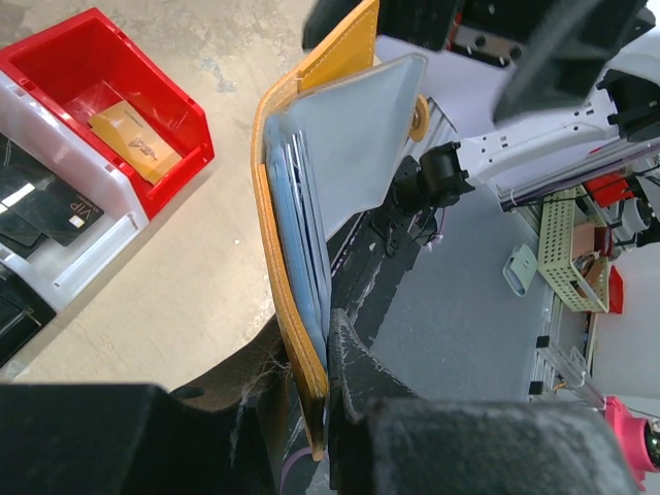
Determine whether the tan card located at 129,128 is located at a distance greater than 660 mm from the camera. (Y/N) N
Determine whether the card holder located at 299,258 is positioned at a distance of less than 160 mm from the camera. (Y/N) Y
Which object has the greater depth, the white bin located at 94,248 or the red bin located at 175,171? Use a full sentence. Of the white bin located at 94,248 and the red bin located at 175,171, the one with the larger depth is the red bin.
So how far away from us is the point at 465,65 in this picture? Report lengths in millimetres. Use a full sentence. The scene depth at the point at 465,65 is 808 mm.
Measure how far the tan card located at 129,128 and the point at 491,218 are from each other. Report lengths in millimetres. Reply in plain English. Straight-line distance, the tan card located at 129,128 to the point at 491,218: 744 mm.
